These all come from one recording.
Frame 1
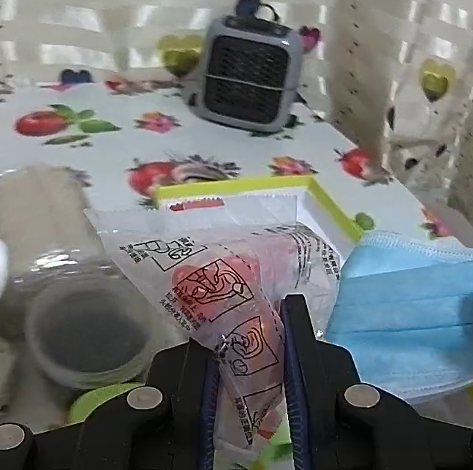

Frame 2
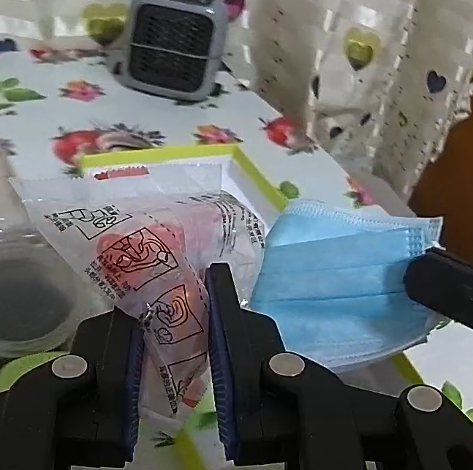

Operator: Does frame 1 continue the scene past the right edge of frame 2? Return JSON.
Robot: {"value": "no"}
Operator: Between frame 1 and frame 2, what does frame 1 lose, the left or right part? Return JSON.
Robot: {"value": "right"}
